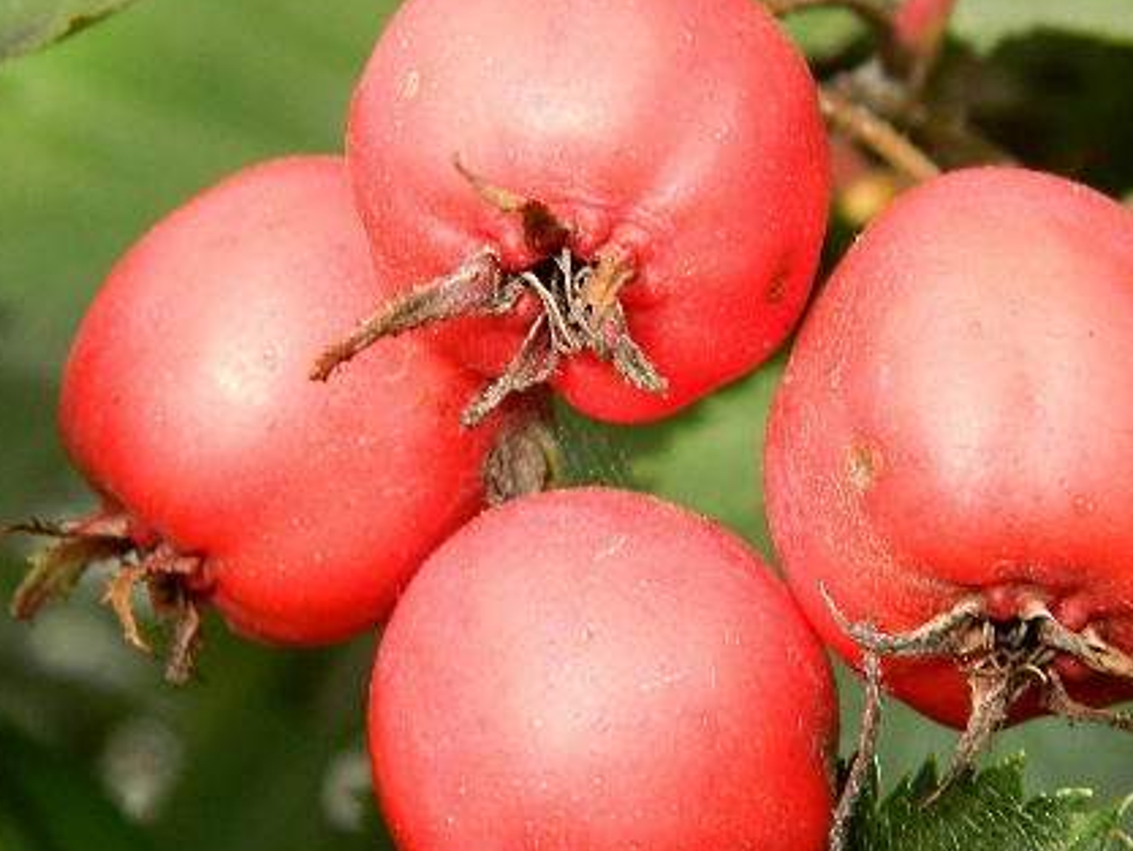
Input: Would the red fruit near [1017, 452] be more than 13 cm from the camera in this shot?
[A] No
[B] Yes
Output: [A] No
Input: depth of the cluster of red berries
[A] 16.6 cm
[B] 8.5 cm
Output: [B] 8.5 cm
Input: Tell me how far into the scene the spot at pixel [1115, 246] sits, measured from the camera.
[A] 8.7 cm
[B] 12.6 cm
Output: [A] 8.7 cm
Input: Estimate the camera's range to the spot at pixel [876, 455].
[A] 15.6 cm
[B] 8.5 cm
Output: [B] 8.5 cm
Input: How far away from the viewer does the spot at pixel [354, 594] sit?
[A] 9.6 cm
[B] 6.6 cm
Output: [A] 9.6 cm
